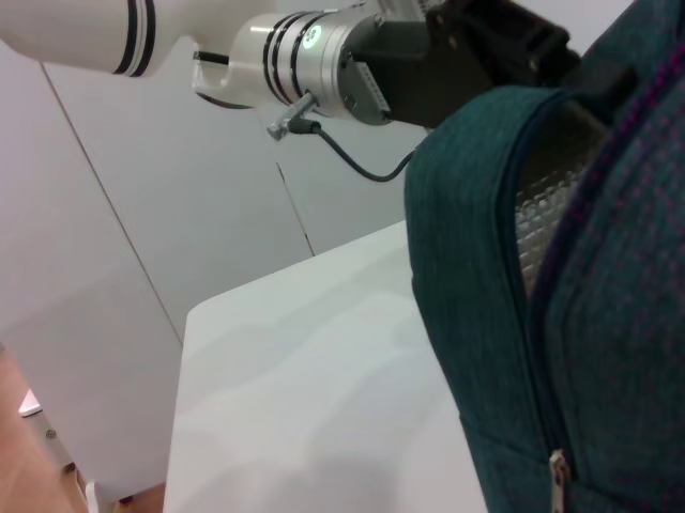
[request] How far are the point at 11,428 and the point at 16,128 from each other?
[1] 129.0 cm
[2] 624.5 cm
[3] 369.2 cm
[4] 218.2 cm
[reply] [1]
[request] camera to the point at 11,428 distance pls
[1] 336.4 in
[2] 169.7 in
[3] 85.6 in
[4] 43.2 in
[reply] [3]
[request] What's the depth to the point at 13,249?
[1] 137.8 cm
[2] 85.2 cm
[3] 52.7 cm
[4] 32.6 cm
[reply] [1]
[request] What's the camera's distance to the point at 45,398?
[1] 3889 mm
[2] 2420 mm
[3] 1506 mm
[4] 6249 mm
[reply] [3]
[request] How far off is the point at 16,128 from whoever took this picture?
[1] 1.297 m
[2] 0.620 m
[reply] [1]
